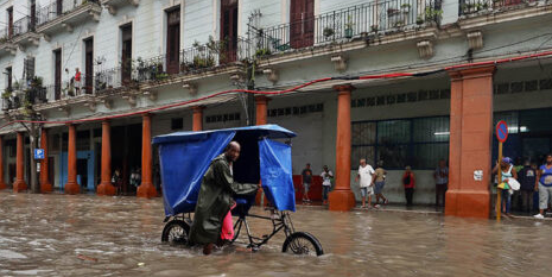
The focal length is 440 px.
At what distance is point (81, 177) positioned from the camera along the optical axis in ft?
91.0

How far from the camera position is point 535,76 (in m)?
13.8

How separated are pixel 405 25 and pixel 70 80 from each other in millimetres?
18628

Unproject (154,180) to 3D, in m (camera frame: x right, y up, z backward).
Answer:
(-6.21, -2.12, -21.97)

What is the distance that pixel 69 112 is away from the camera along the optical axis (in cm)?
2371

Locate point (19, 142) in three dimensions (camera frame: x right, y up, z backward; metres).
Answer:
(-15.61, -0.22, -25.77)

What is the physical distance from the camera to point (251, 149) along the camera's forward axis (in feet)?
23.4

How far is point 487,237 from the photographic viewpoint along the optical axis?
8.36m

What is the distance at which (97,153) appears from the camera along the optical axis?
26.5 m

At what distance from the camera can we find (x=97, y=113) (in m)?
22.0

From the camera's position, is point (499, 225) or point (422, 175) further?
point (422, 175)

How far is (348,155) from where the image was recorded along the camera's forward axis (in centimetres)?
1422

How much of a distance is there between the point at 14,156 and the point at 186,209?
105ft

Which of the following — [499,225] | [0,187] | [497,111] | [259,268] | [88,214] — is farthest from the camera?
[0,187]

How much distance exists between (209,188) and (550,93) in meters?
12.0

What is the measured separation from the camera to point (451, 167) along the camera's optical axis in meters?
12.3

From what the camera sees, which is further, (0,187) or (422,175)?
(0,187)

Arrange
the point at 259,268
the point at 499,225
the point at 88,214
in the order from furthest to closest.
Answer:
the point at 88,214 → the point at 499,225 → the point at 259,268

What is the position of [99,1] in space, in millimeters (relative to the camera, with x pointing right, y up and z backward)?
(-9009, 6930, -21782)

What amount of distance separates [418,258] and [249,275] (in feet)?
8.38

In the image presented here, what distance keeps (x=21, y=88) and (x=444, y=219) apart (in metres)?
25.5

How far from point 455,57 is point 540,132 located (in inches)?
163

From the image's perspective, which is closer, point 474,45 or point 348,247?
point 348,247
